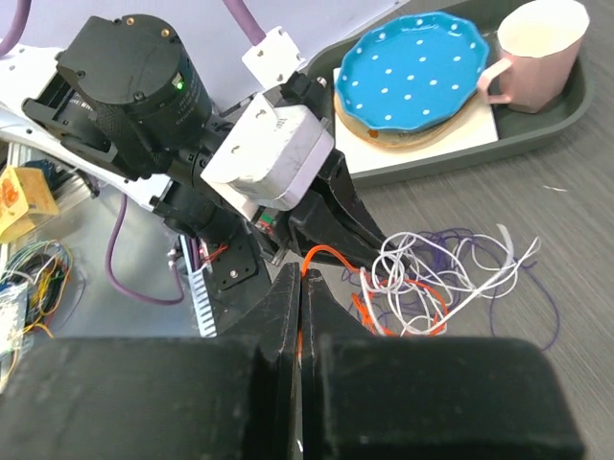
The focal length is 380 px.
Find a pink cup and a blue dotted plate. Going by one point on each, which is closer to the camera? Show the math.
Pink cup: pixel (540, 35), depth ~ 40.5 cm
Blue dotted plate: pixel (413, 71), depth ~ 50.5 cm
Comparison: 40.5 < 50.5
Closer: pink cup
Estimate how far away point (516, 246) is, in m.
0.43
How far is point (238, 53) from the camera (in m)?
0.69
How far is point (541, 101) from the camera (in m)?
0.45
